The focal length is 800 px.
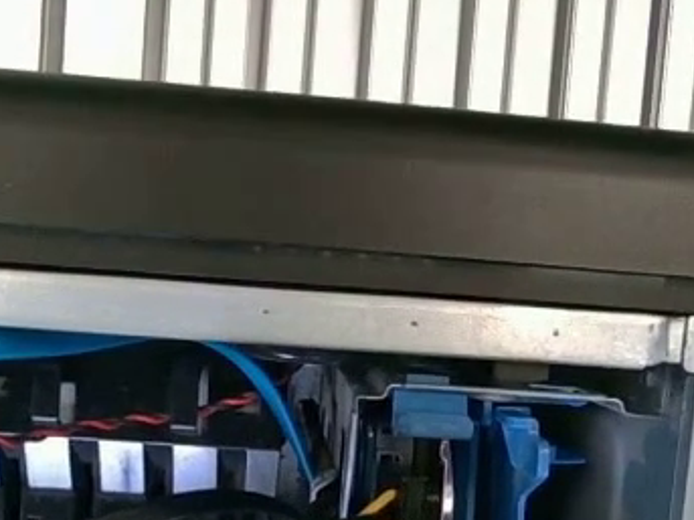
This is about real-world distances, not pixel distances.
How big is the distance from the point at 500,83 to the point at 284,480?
19.5cm

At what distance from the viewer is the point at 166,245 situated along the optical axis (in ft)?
0.492

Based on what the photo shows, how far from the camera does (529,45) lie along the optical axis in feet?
1.117

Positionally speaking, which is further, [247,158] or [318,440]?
[318,440]

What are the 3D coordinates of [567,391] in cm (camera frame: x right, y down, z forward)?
(4.8, 2.9, 17.3)

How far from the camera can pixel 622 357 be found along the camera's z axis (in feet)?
0.518

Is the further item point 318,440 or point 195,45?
point 195,45

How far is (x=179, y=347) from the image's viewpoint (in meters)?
0.215

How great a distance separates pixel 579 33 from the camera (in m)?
0.342

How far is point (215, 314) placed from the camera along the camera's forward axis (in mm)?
151

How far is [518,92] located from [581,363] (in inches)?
8.05

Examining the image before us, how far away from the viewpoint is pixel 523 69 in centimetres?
34.0

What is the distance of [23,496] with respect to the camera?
0.222 metres

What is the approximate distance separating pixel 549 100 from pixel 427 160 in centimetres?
20.5

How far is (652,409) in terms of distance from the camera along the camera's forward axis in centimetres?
17.3

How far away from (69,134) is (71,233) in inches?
0.71

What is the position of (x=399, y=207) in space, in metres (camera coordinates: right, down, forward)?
(0.010, -0.010, 0.153)

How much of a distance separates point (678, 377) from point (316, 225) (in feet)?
0.275

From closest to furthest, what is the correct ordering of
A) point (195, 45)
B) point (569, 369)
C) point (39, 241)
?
1. point (39, 241)
2. point (569, 369)
3. point (195, 45)

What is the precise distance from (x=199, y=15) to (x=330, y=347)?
0.219 metres

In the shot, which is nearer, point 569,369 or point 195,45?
point 569,369

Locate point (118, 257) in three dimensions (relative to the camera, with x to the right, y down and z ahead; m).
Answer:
(-0.043, 0.000, 0.149)

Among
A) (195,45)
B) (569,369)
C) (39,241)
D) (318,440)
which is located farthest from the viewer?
(195,45)
